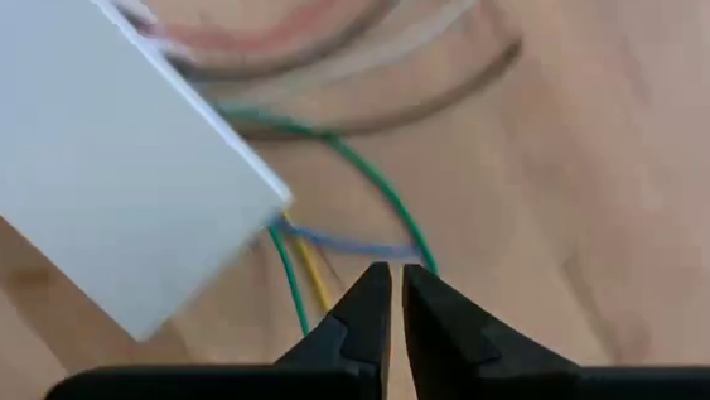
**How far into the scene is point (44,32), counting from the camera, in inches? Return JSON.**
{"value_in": 3.2}

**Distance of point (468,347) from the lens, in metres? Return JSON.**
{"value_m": 0.062}

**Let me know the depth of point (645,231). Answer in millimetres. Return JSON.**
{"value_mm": 142}

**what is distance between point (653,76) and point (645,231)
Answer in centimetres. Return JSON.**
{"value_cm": 5.3}

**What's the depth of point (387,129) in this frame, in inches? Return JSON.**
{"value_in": 5.5}

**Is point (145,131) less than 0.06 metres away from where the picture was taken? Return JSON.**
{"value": false}

